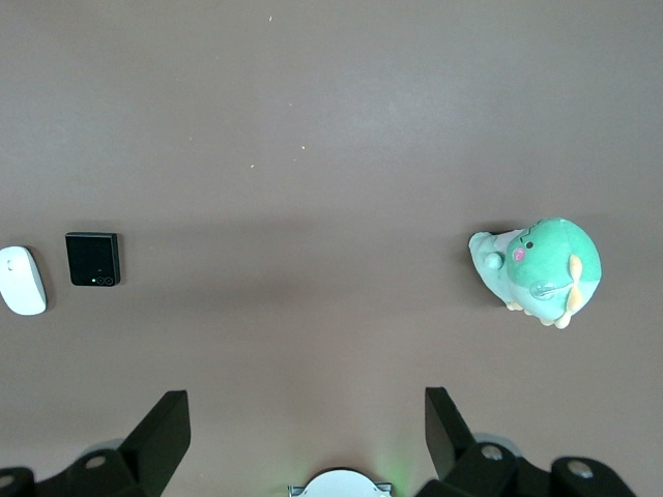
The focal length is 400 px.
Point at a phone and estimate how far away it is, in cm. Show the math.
Position in the image: (93, 258)
Edge pixels: (91, 233), (95, 284)
Size in pixels = sqrt((95 - 91)^2 + (284 - 233)^2) = 51 px
True size: about 8.2 cm
Depth = focal length * true size / size in pixels = 400 * 8.2 / 51 = 64.3 cm
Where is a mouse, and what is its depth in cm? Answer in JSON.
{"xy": [22, 280], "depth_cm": 61.5}
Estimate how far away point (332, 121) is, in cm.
58.1
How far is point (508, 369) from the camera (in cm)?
66.9
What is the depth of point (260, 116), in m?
0.579
